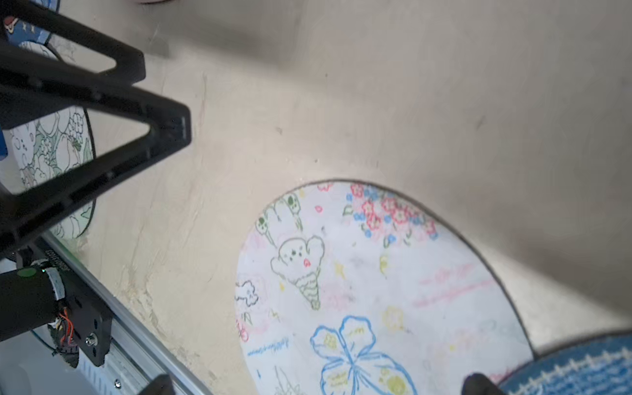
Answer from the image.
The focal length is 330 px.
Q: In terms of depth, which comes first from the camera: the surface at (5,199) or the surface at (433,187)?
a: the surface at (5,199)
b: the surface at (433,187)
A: a
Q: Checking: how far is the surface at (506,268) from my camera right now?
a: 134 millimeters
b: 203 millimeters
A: a
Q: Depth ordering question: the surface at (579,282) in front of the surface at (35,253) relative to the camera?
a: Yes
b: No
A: a
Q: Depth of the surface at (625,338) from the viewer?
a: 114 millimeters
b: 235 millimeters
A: a
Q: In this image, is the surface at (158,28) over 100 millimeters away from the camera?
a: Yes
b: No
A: a
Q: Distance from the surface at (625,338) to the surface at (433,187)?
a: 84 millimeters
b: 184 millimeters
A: a
